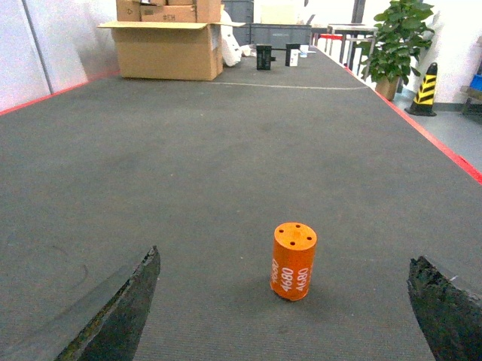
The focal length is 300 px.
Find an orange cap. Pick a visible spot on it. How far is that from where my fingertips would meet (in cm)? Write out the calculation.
Where the fingertips would meet: at (272, 254), depth ≈ 10.1 cm
Orange cap: at (292, 259), depth ≈ 30.7 cm
Forward = object depth − fingertip depth = 30.7 − 10.1 = 20.6 cm
Right of the fingertips ≈ 3.9 cm
Down from the fingertips ≈ 5.2 cm
Total distance = √(forward² + right² + down²) = √(20.6² + 3.9² + 5.2²) = 21.6 cm
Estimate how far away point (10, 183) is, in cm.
56.1
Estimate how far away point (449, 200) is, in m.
0.540
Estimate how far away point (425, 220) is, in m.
0.483
